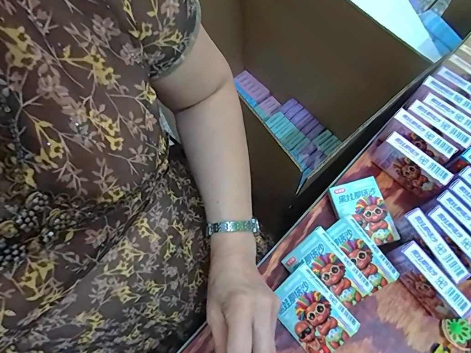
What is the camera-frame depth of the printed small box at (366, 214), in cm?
44.9
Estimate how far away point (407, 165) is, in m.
0.441
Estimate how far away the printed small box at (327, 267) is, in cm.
39.9
